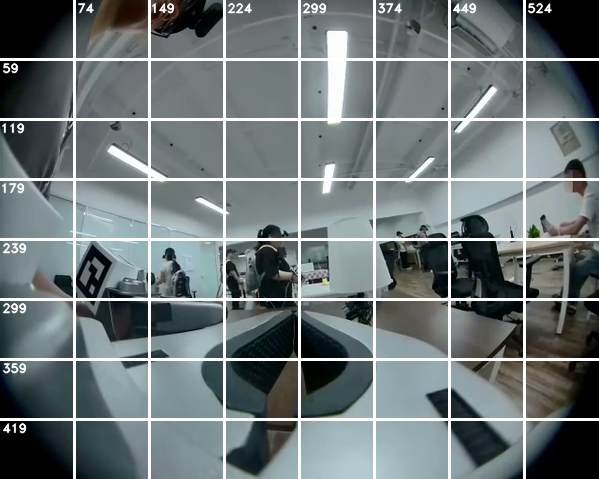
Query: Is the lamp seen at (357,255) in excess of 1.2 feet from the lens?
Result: no
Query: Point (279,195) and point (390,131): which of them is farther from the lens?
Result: point (279,195)
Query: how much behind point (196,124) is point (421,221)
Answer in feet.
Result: 7.8 feet
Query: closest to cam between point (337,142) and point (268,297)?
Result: point (268,297)
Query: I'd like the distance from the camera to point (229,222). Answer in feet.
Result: 15.3 feet
